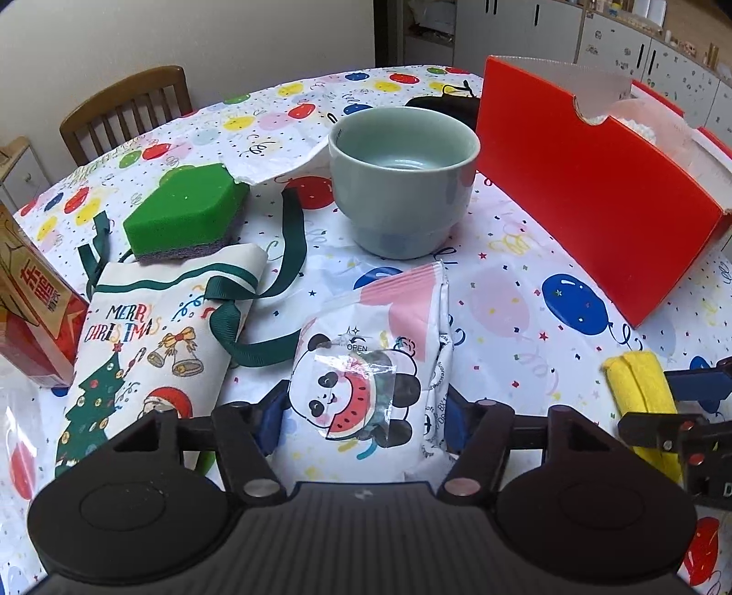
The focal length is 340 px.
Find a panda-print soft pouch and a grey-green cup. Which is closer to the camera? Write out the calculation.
Panda-print soft pouch: pixel (364, 416), depth ≈ 11.6 cm
Grey-green cup: pixel (397, 151), depth ≈ 21.5 cm
Compare the depths: 11.6 < 21.5
Closer to the camera: panda-print soft pouch
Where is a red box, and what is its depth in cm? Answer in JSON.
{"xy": [621, 207], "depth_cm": 15.6}
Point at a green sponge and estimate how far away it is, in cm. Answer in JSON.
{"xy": [186, 219], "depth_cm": 17.4}
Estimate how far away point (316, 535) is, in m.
0.05
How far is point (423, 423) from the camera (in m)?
0.11
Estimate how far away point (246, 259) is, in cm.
18.7
